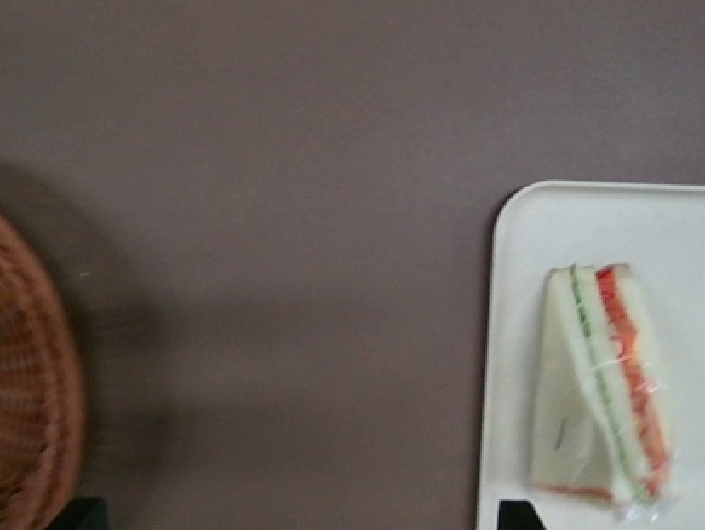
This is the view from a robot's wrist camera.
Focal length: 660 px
> Would lifting the sandwich straight up in the picture leave it on the left side of the image?
(a) yes (b) no
b
> Which way should the sandwich slide to get closer to the centre of the photo, right or left?
(a) left (b) right
a
